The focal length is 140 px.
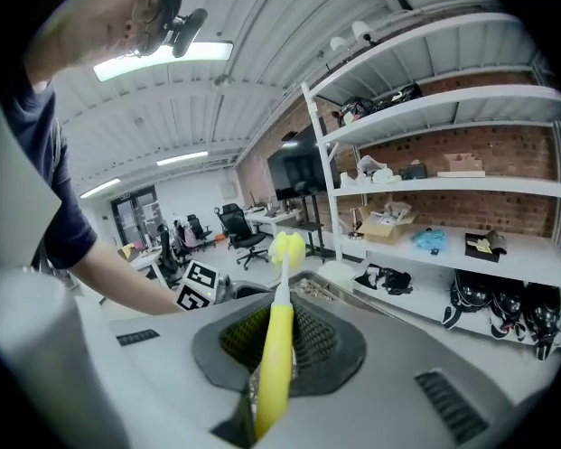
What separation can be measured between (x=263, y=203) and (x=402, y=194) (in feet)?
10.12

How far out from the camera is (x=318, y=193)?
54.75 inches

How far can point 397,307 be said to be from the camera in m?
0.75

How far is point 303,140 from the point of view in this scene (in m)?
1.28

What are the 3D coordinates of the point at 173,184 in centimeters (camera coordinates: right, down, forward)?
(-341.3, -127.2, 365.6)

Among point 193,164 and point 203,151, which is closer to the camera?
point 203,151

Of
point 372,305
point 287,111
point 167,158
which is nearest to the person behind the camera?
point 372,305

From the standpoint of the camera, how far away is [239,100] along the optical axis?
69.06 inches

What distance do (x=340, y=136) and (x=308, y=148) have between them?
51.4cm

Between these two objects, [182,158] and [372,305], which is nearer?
[372,305]

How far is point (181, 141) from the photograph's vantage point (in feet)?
7.54

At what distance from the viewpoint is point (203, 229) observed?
4.22m

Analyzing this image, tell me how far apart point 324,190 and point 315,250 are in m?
1.08

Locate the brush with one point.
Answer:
[281, 310]

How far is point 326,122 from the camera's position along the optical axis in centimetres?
141.9

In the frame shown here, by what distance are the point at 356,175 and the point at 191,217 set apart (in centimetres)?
442.0

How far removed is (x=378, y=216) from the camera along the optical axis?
88.4cm

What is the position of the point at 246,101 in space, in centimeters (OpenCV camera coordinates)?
(-58.9, -208.0, 181.9)
